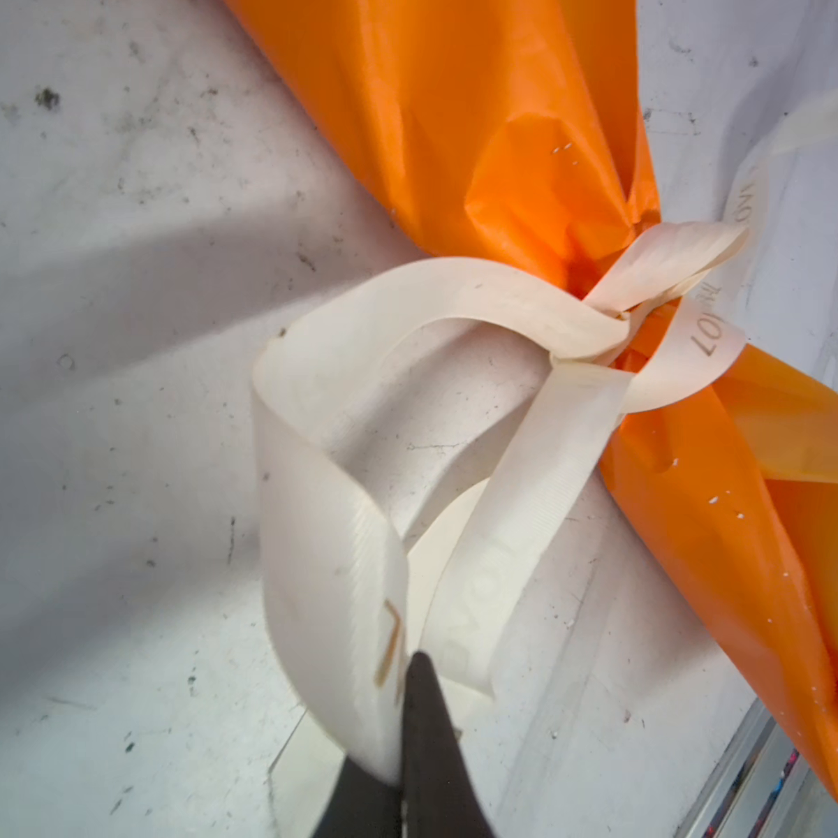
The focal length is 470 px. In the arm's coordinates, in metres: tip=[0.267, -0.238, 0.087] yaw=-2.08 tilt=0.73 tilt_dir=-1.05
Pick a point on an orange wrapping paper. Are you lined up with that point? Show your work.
Orange wrapping paper: at (474, 103)
Spot straight below the gripper: (313, 605)
Gap right in the image ≈ 0.027 m
Gap up in the image ≈ 0.138 m
Image right, in the arm's axes = (cos(yaw), sin(yaw)) = (cos(-2.08), sin(-2.08)) = (-0.487, -0.873)
Image up, in the arm's axes = (-sin(yaw), cos(yaw)) = (0.873, -0.487)
Move = gap right × image right + gap up × image up = 0.027 × (-0.487, -0.873) + 0.138 × (0.873, -0.487) = (0.107, -0.091) m
Goal = tip + move = (0.267, -0.238) + (0.107, -0.091) = (0.374, -0.329) m
Distance to move = √(0.107² + (-0.091)²) = 0.140 m
Lined up (within 0.02 m)? 0.140 ≥ 0.02, so no
